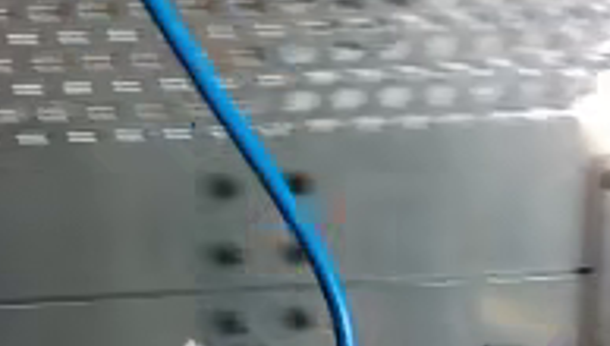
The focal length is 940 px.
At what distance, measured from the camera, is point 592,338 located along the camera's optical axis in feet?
1.351

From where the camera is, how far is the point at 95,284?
0.412m

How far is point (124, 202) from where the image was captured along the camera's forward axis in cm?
40.8

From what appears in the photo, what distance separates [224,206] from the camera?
408 millimetres

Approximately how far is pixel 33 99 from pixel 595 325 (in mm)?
260

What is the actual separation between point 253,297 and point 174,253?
3.9 centimetres

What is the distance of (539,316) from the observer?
1.353ft

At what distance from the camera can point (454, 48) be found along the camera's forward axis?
39.9 cm

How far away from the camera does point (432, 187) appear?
406 millimetres

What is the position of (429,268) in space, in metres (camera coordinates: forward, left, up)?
(0.410, -0.054, -0.042)

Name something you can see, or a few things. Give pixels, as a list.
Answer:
- blue cable [212,92]

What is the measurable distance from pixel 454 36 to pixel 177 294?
16.1 centimetres

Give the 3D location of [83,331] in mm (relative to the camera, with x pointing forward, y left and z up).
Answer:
(415, 97, -69)

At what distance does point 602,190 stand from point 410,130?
0.287 feet

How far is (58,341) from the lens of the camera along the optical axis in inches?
16.35
